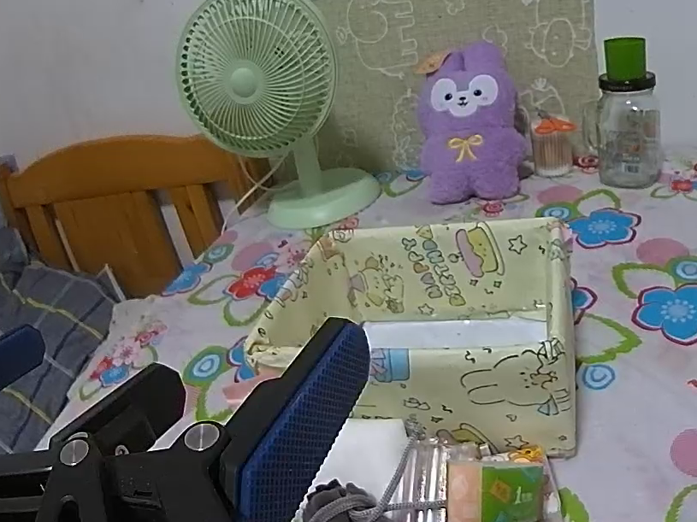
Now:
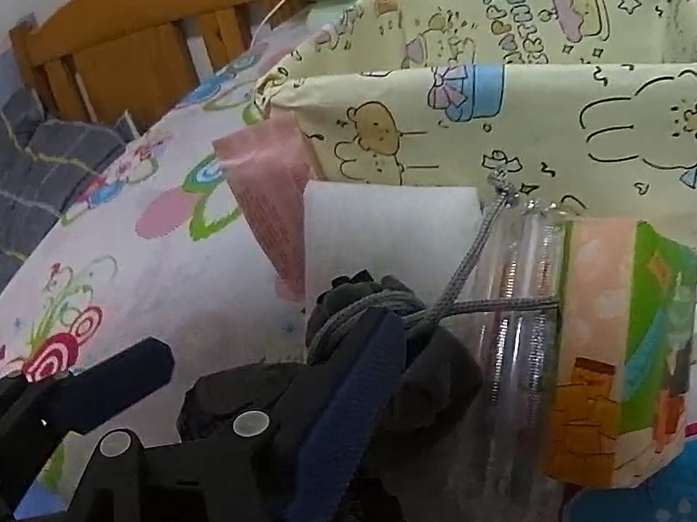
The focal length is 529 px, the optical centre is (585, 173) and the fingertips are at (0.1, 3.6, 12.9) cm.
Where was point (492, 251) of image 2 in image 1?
[410, 471]
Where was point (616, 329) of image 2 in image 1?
out of view
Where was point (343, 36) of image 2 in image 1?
[300, 288]
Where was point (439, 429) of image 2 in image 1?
out of view
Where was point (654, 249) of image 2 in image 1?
[494, 479]
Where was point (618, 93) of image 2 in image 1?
[483, 367]
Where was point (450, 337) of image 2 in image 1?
out of view
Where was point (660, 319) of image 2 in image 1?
[503, 517]
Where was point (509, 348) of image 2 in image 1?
out of view
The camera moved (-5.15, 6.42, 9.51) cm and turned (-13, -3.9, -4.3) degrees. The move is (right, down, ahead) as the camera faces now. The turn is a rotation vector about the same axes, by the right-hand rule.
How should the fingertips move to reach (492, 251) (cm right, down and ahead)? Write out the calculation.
Match in image 1: (410, 471)
Lens distortion: too large to triangulate
Depth by eye ≈ 16.5 cm
Right of the camera = (x - centre x) · depth / focal length = (492 - 585) · 16.5 / 529 = -2.9 cm
Down from the camera = (y - centre y) · depth / focal length = (251 - 173) · 16.5 / 529 = 2.4 cm
Offset = (right, down, depth) - fingertips = (-2.9, 2.4, 16.5) - (0.1, 3.6, 12.9) = (-3.0, -1.2, 3.6) cm
If I closed now, would that point be between the fingertips? no
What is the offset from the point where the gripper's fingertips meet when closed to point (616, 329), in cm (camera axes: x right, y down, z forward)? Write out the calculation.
Match in image 1: out of view, so can't triangulate
Depth by eye ≈ 12.7 cm
Right of the camera ≈ 0.8 cm
Down from the camera ≈ 3.9 cm
Offset = (right, down, depth) - fingertips = (0.8, 3.9, 12.7) - (0.1, 3.6, 12.9) = (0.7, 0.3, -0.2) cm
If I closed now, would that point be between the fingertips? yes
